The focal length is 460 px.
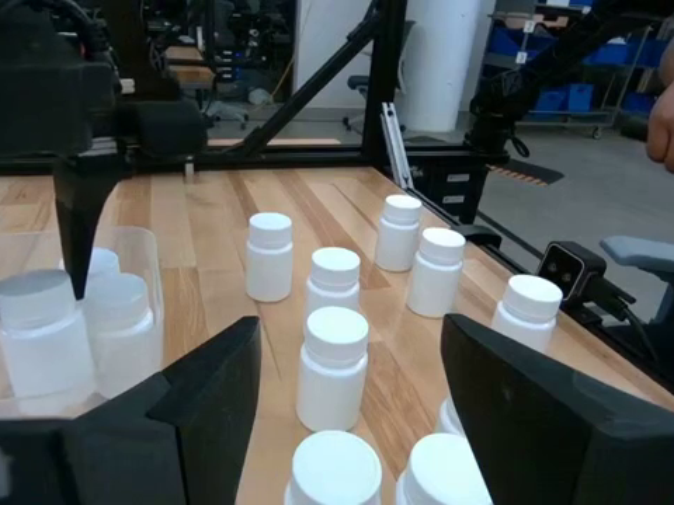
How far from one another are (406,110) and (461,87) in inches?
22.00

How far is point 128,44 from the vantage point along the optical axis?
51.8 cm

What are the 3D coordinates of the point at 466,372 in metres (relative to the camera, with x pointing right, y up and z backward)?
(0.026, -0.024, -0.092)

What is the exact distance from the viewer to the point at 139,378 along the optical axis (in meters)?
0.290

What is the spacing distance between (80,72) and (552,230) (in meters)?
3.015

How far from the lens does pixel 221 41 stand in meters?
3.150

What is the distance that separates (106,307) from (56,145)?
131 millimetres

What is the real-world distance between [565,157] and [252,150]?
4433 millimetres

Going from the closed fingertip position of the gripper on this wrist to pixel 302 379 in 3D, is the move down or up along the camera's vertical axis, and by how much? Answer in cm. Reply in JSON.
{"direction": "down", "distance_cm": 5.5}

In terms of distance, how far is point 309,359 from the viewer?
0.260 m

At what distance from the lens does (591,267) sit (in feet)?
1.335

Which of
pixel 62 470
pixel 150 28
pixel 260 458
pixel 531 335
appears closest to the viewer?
pixel 62 470

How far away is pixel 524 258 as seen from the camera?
2.511m

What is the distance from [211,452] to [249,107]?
12.120ft

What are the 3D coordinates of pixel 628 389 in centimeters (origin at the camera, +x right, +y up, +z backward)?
(21.4, -10.1, -34.1)

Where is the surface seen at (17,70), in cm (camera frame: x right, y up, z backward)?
(-10.2, 5.8, -14.0)

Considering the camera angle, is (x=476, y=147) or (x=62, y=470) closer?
(x=62, y=470)

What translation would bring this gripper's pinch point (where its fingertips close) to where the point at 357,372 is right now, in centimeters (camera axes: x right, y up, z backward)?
(0.7, -4.8, -14.9)

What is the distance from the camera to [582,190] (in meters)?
3.626

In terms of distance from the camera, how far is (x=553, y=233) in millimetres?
2804

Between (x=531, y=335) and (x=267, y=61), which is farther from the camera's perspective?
(x=267, y=61)

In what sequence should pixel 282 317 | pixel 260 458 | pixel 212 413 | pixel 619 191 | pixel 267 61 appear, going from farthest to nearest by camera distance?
pixel 619 191
pixel 267 61
pixel 282 317
pixel 260 458
pixel 212 413

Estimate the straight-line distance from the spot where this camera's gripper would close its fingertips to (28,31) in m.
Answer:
0.153

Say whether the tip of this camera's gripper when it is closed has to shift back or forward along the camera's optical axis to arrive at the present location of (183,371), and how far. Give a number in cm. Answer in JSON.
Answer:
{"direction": "back", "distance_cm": 3.5}

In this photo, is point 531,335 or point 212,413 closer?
point 212,413

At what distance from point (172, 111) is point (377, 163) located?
58.8 cm

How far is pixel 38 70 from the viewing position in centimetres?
14.3
